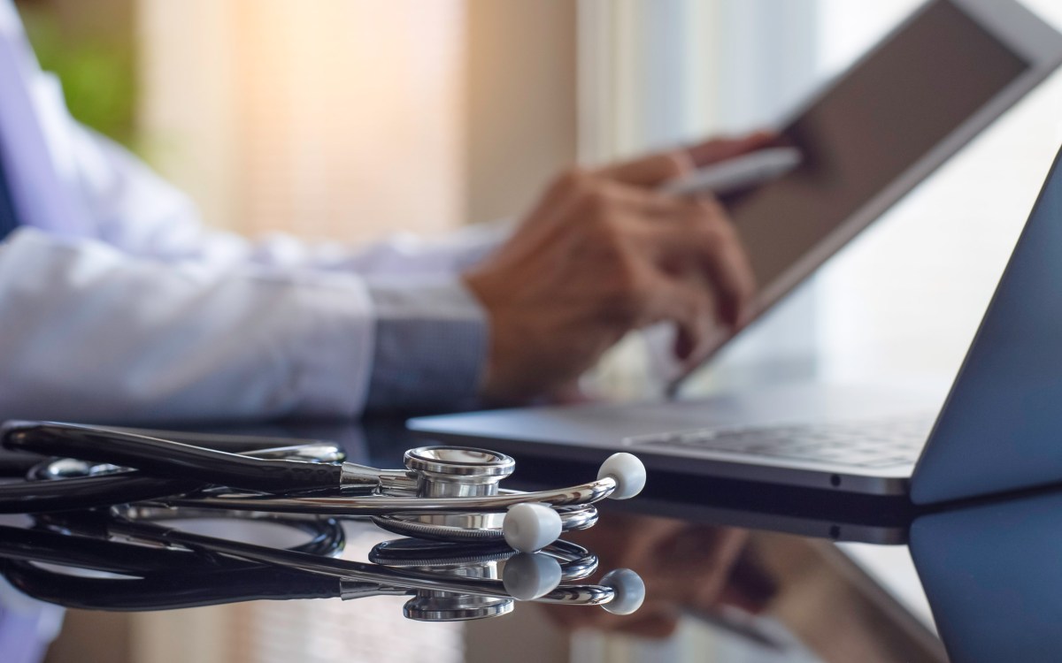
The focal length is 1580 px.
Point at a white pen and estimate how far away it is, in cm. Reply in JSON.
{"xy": [736, 173], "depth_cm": 111.0}
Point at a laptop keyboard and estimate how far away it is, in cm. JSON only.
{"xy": [809, 440], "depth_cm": 72.8}
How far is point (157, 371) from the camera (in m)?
0.912
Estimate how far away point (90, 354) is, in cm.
89.3
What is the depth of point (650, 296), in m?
1.060
